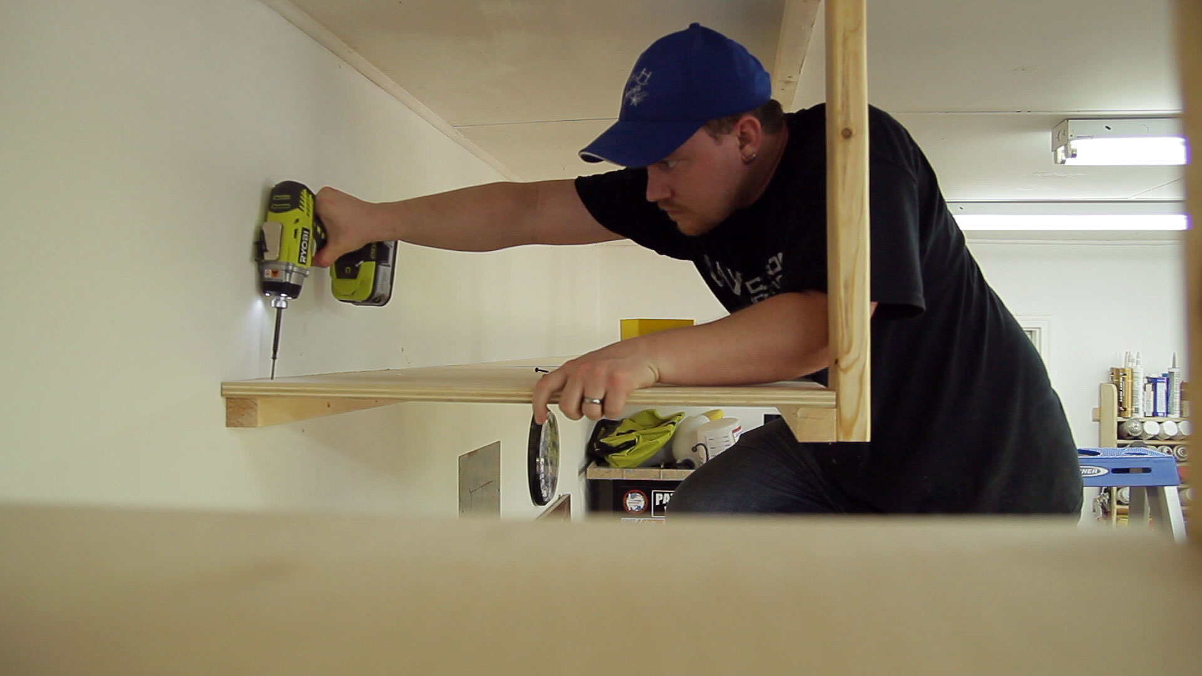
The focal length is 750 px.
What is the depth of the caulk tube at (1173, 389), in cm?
458.2
